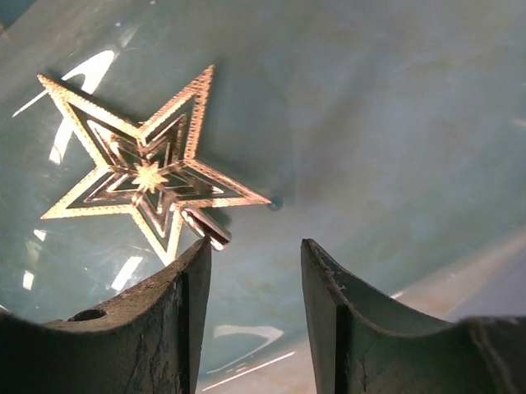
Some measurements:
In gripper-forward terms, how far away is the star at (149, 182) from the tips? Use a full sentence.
The forward distance from the fingertips along the approach axis to the star at (149, 182) is 0.8 inches.

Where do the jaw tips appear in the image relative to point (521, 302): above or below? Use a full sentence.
In the image, the jaw tips are above point (521, 302).

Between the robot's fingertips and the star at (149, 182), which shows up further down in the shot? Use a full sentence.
In the shot, the robot's fingertips appear further down.

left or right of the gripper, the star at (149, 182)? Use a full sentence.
To reach the star at (149, 182), the hand has to go left.

